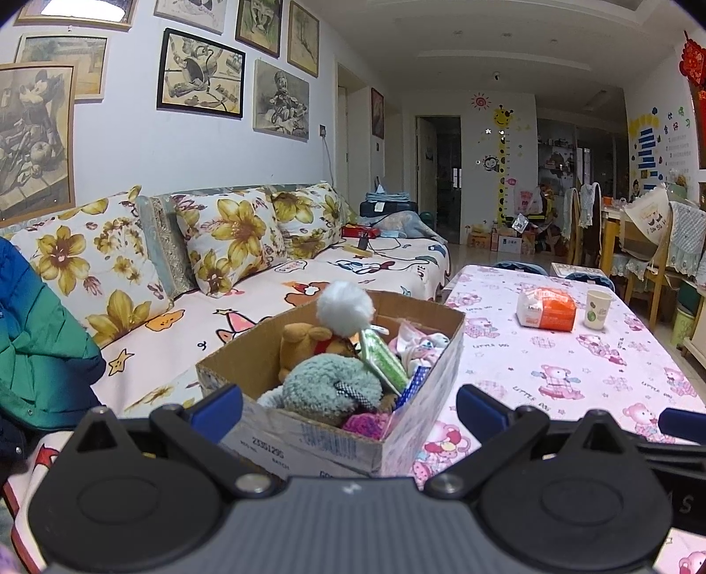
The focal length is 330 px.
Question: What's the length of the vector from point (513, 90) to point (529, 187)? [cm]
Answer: 126.0 cm

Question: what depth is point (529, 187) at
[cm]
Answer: 341.7 cm

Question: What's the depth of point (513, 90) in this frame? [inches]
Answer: 116.5 in

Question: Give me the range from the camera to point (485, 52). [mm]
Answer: 2181 mm

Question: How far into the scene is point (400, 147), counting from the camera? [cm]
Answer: 374.8 cm

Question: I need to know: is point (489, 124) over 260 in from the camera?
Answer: No

